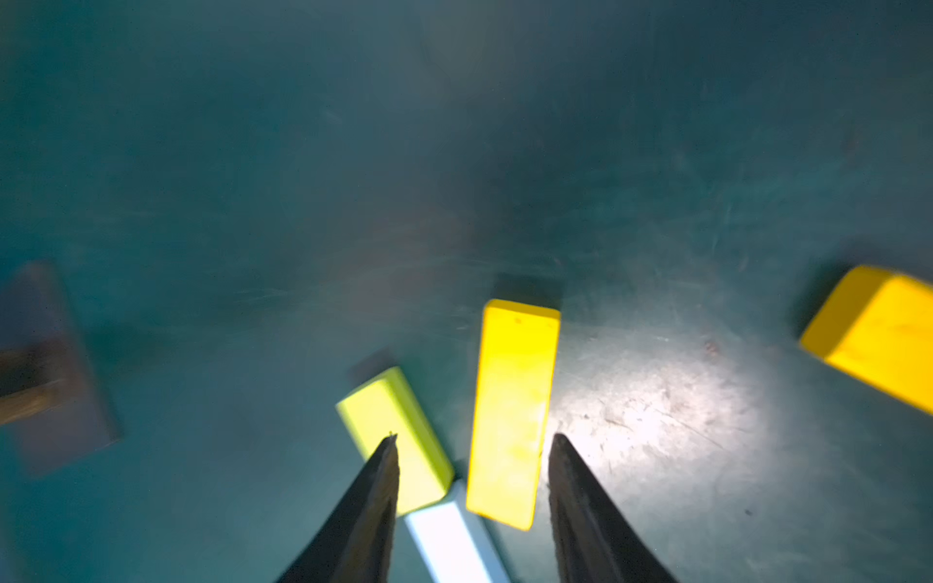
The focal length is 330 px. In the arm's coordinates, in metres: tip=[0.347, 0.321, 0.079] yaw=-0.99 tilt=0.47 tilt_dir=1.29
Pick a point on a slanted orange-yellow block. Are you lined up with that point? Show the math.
Slanted orange-yellow block: pixel (513, 404)
Going straight down, the gripper lands at: (500, 398)
Offset right in the image ≈ 0.006 m
Offset up in the image ≈ -0.002 m
Image right, in the arm's axes = (cos(yaw), sin(yaw)) = (cos(-0.99), sin(-0.99)) = (0.549, -0.836)
Image up, in the arm's axes = (-sin(yaw), cos(yaw)) = (0.836, 0.549)
Move = offset right × image right + offset up × image up = 0.006 × (0.549, -0.836) + (-0.002) × (0.836, 0.549) = (0.002, -0.006) m
Goal = tip + move = (0.347, 0.321) + (0.002, -0.006) = (0.349, 0.315) m
Length of the move = √(0.002² + (-0.006)²) = 0.006 m
Lined up (within 0.02 m)? 0.006 < 0.02, so yes
